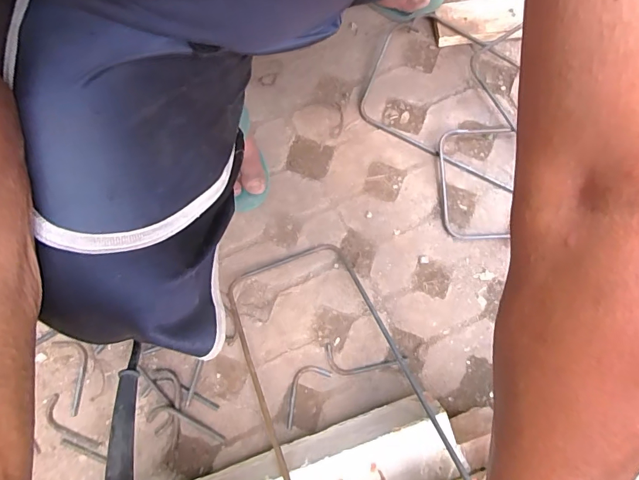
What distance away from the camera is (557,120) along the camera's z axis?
0.538 ft

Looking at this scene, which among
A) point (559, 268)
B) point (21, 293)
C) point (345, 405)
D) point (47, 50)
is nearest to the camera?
point (559, 268)

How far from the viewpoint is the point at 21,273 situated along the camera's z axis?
21.5 centimetres

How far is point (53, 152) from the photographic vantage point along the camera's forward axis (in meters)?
0.245

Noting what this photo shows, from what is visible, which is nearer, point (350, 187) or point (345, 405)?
point (345, 405)

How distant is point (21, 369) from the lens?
209 millimetres

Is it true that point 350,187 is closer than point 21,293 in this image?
No

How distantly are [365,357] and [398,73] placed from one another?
41.6cm

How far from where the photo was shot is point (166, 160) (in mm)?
269

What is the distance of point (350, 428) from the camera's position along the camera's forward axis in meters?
0.477

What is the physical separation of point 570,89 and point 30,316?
0.875 ft

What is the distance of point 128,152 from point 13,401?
144 mm

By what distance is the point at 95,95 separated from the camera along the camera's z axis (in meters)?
0.260

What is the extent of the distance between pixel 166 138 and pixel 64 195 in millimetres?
70

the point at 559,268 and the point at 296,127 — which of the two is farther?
the point at 296,127

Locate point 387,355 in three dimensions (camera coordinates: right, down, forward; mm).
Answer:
(90, 151, 557)

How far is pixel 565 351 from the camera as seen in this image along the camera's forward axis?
0.181m

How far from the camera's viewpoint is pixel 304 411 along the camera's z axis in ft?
1.767

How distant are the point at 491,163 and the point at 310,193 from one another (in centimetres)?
26.5

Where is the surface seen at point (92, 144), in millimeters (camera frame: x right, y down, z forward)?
(-133, -56, 250)

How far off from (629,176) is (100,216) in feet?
0.822

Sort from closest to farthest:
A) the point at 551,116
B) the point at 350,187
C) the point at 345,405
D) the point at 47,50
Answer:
the point at 551,116
the point at 47,50
the point at 345,405
the point at 350,187

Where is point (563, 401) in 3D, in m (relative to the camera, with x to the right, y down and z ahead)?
(0.107, 0.071, 0.186)
